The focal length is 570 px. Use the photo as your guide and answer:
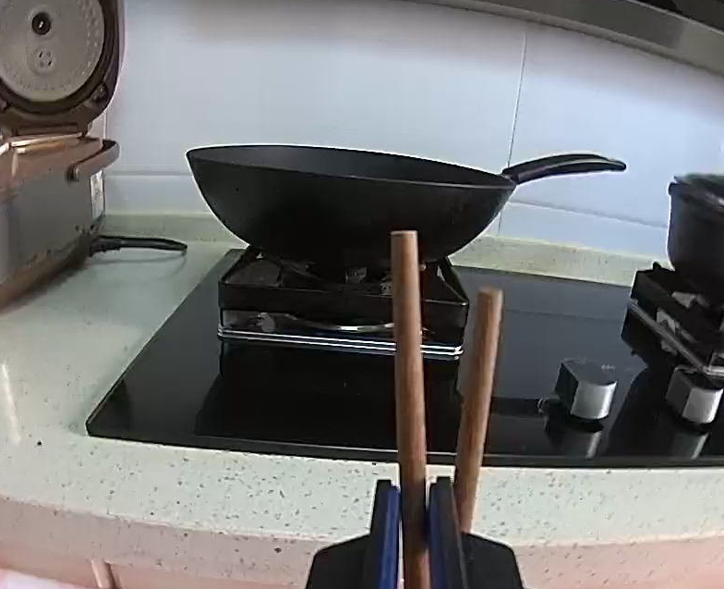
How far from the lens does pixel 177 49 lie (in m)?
0.746

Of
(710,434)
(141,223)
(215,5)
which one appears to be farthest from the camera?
(141,223)

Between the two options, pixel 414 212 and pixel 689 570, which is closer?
pixel 689 570

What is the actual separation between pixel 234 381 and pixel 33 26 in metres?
0.605

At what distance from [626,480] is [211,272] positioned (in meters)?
0.497

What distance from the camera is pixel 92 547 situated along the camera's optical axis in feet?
0.902

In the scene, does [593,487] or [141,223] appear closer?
[593,487]

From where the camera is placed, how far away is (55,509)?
26.7cm

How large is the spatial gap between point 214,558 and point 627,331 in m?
0.498

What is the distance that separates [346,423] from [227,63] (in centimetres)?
59.3

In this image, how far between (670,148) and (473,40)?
0.350m

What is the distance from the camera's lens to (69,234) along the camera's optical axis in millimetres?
602

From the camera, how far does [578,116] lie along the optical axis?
2.536 ft

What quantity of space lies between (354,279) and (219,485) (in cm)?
23.7

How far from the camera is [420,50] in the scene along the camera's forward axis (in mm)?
748

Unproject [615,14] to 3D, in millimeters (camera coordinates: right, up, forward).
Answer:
(322, 382, 639)

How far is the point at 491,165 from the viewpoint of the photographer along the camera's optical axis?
79.9 centimetres

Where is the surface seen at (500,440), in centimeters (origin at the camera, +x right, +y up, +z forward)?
(9.1, -9.6, 36.3)

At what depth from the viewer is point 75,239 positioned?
0.616 m

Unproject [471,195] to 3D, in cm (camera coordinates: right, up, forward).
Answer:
(8.4, 7.8, 43.4)

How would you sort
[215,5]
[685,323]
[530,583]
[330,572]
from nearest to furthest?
[330,572]
[530,583]
[685,323]
[215,5]

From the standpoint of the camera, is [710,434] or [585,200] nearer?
[710,434]

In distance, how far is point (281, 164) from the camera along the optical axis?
62.1 cm
